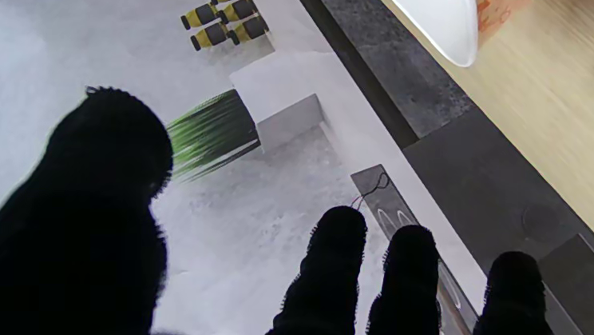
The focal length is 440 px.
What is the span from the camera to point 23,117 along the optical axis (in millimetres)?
599

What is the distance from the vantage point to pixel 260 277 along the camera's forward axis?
1.480 feet

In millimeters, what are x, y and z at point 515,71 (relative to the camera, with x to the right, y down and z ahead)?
(155, -68, 289)

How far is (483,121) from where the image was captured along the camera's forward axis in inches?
17.74

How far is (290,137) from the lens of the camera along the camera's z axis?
497 millimetres

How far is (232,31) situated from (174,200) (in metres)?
0.230

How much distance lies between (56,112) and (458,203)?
0.505 m

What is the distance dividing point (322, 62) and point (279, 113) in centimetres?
8.9

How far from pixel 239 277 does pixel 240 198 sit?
0.270 feet

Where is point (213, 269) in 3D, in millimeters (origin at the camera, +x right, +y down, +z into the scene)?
(-83, 103, 467)

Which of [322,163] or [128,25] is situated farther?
[128,25]

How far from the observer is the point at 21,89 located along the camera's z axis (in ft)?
2.035

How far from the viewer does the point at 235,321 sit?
44.2cm

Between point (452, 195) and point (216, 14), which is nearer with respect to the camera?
point (452, 195)

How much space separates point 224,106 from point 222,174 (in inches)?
3.38

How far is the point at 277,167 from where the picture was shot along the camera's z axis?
489 millimetres

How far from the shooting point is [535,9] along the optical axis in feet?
0.709

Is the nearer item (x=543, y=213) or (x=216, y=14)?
(x=543, y=213)

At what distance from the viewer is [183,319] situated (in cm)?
45.6

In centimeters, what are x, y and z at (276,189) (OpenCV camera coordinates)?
(-2.0, 2.4, 48.0)

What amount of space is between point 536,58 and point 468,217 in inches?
8.23
